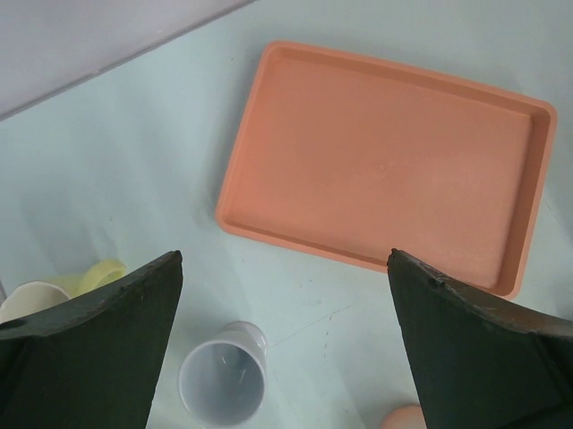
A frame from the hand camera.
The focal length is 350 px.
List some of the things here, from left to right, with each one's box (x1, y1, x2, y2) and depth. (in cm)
yellow mug: [45, 259, 126, 298]; 33.6 cm
gray cup: [179, 322, 267, 427]; 37.9 cm
orange tray: [217, 42, 557, 298]; 40.7 cm

